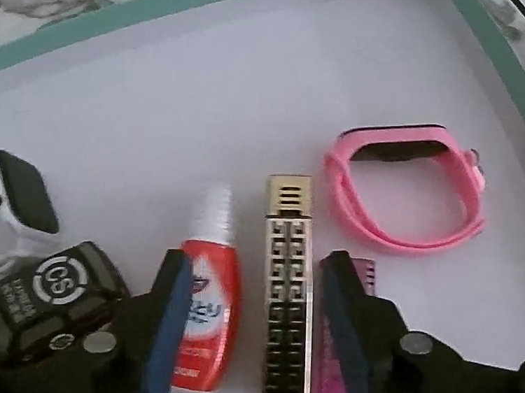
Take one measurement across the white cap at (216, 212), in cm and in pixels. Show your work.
Physical size ≈ 2.2 cm
Endpoints: (210, 242), (222, 183)
Apparent size = sqrt((222 - 210)^2 + (242 - 183)^2) = 60 px
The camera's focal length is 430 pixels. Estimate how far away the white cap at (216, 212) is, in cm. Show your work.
Distance from the camera = focal length * physical size / apparent size = 430 * 2.2 / 60 = 15.8 cm
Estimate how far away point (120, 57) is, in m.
0.202
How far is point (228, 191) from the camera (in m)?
0.155
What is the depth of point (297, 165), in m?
0.174
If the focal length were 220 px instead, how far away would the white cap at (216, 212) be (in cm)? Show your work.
Distance from the camera = focal length * physical size / apparent size = 220 * 2.2 / 60 = 8.1 cm
